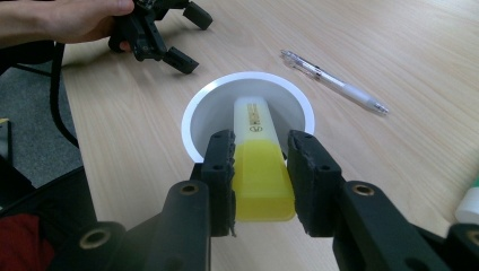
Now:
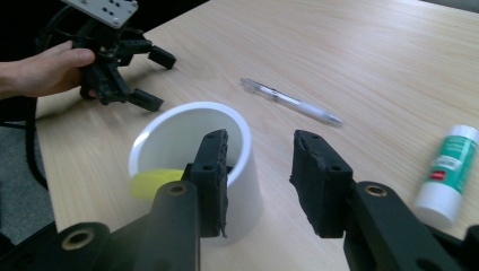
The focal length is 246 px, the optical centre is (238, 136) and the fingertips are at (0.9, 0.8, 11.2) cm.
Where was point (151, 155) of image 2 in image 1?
[199, 124]
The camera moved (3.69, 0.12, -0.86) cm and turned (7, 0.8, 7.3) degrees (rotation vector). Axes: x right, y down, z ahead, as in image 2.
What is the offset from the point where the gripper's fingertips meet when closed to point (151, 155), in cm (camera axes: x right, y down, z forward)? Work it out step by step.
Match in image 1: (199, 124)
Lens distortion: small
With the camera's turn undone = (199, 124) rotated by (-7, -0.8, -7.3) degrees = (196, 159)
Disparity in x = 196 - 151 = 45 px
Pixels from centre = 196 - 238 = -42 px
Depth = (focal length * move right - pixels from centre * move ahead) / disparity = (246 * 3.69 - (-42) * (-0.86)) / 45 = (907.74 - 36.12) / 45 = 871.62 / 45 = 19.4 cm
Right of the camera = (x - centre x) * depth / focal length = (151 - 238) * 19.4 / 246 = -6.9 cm
Down from the camera = (y - centre y) * depth / focal length = (155 - 136) * 19.4 / 246 = 1.5 cm
Offset = (right, down, depth) - fingertips = (-6.9, 1.5, 19.4) - (0.9, 0.8, 11.2) = (-7.8, 0.7, 8.2) cm
Would closing now pinch that exact spot? no
